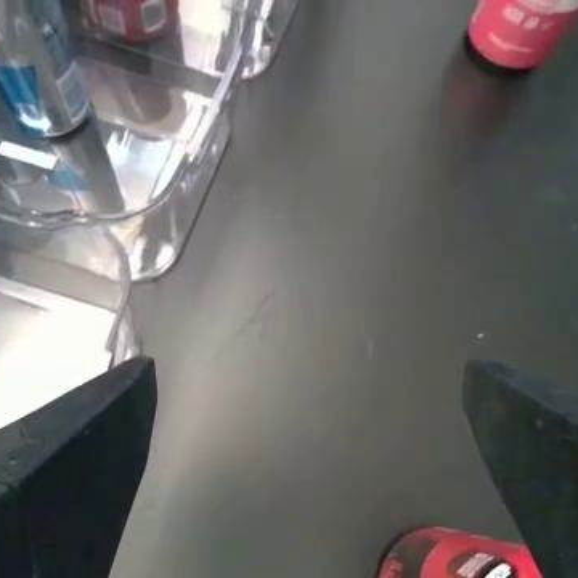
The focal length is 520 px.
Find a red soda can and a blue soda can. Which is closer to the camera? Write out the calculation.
Red soda can: pixel (516, 26), depth ≈ 36.0 cm
Blue soda can: pixel (16, 26), depth ≈ 26.4 cm
Depths: 26.4 < 36.0
Closer to the camera: blue soda can
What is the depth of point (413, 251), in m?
0.34
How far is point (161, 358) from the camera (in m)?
0.30
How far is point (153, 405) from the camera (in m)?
0.11
